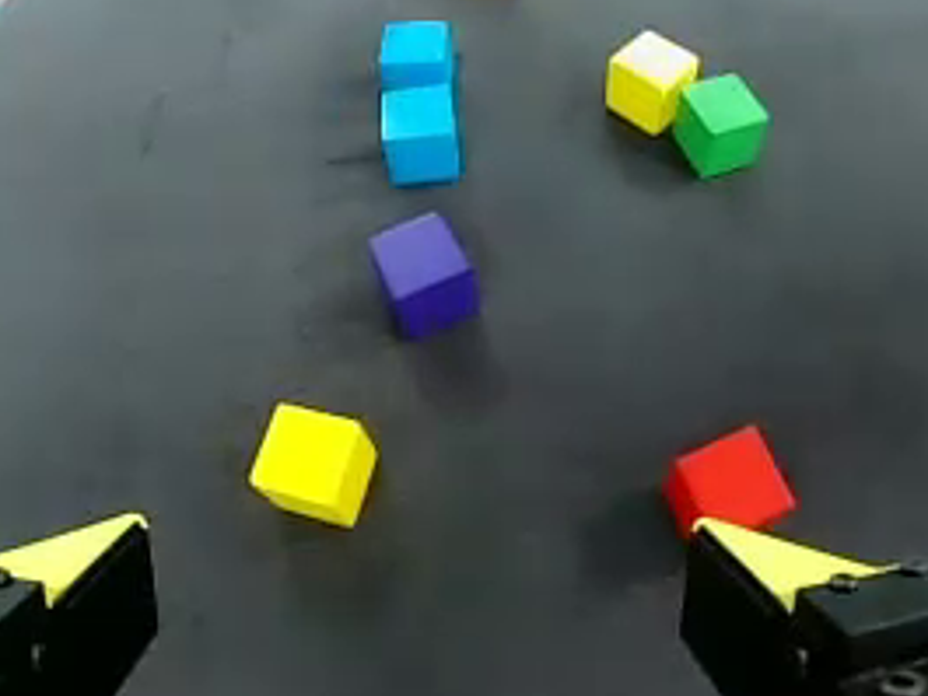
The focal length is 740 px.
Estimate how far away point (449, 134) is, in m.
0.303
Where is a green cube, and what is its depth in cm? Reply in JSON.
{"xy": [719, 124], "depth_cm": 28.5}
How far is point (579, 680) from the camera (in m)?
0.205
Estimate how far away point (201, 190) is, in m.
0.343
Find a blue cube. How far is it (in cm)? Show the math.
Location: (418, 113)
Edges: (413, 87), (425, 184)
Apparent size = sqrt((425 - 413)^2 + (184 - 87)^2) = 98 px
Physical size ≈ 4.3 cm
Depth = focal length * physical size / apparent size = 740 * 4.3 / 98 = 32.5 cm
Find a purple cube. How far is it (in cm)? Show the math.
Location: (425, 271)
Edges: (405, 221), (446, 325)
Apparent size = sqrt((446 - 405)^2 + (325 - 221)^2) = 112 px
Physical size ≈ 4.2 cm
Depth = focal length * physical size / apparent size = 740 * 4.2 / 112 = 27.8 cm
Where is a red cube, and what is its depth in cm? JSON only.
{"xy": [726, 480], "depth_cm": 20.8}
